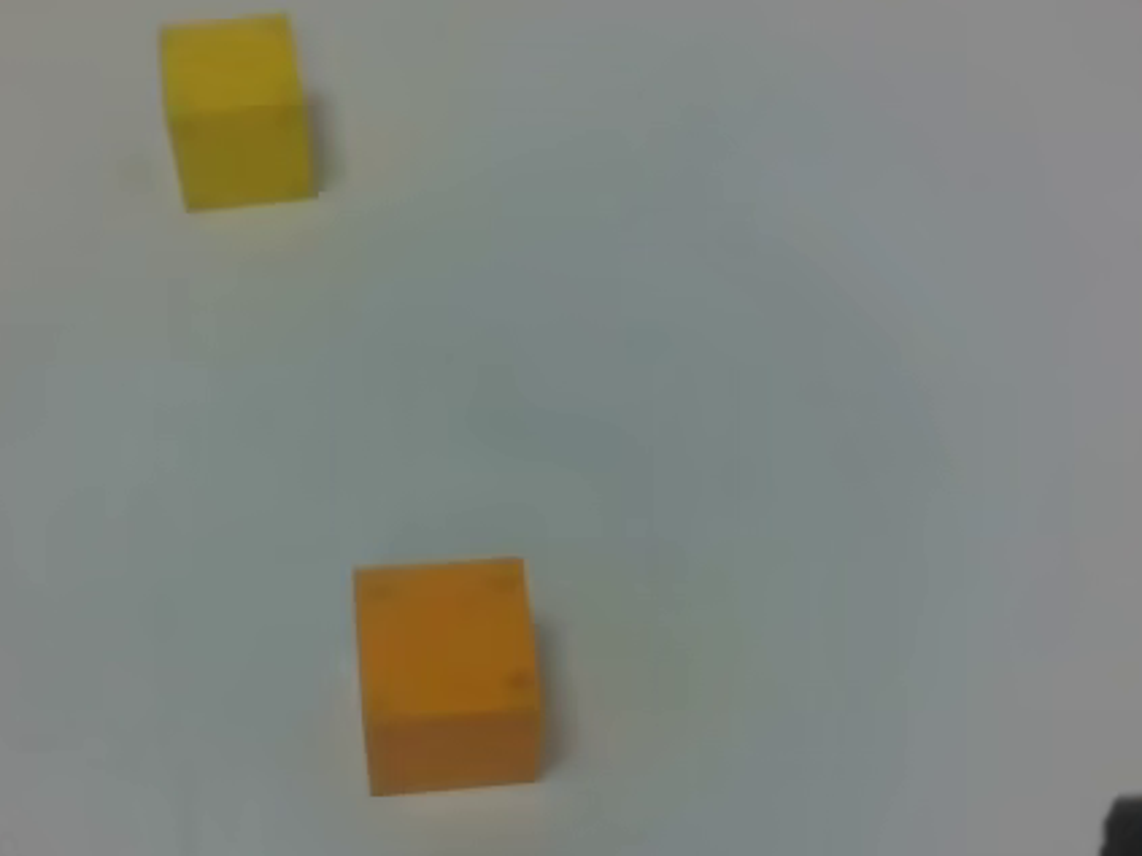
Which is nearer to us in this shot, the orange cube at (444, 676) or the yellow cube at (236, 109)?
the orange cube
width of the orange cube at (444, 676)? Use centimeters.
4.0 centimeters
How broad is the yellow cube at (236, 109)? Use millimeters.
40 millimeters
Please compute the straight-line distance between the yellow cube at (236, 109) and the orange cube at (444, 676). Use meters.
0.194 meters
